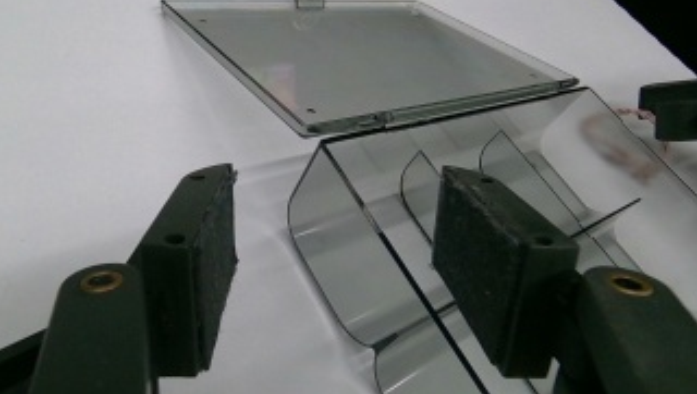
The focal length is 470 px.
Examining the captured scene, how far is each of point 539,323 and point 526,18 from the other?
39.0 cm

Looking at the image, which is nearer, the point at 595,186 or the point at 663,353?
the point at 663,353

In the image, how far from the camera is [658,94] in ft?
1.114

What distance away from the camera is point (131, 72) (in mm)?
192

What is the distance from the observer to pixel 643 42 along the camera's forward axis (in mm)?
511

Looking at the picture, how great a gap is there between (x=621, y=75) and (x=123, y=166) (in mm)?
422

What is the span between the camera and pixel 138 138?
0.572 ft

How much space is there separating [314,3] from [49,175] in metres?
0.185

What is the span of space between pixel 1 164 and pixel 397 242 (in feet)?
0.484

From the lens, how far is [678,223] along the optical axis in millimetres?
243

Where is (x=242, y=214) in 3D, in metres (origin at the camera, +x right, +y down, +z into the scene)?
(-0.040, 0.007, 0.175)

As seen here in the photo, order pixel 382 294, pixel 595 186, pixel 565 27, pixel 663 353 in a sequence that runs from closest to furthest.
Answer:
pixel 663 353, pixel 382 294, pixel 595 186, pixel 565 27

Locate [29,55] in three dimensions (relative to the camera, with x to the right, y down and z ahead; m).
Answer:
(-0.125, -0.055, 0.174)

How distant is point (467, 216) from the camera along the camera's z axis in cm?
9.7

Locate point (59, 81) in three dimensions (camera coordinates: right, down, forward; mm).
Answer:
(-112, -45, 173)

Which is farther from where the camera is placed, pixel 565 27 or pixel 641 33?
pixel 641 33

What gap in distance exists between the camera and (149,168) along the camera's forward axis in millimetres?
169

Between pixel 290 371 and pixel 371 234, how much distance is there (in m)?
0.052

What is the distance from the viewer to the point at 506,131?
244 mm

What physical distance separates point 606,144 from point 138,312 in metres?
0.258

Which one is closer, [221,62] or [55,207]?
[55,207]

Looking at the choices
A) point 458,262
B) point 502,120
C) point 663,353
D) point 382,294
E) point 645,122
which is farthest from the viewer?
point 645,122

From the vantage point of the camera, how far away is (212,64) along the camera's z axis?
0.215 meters
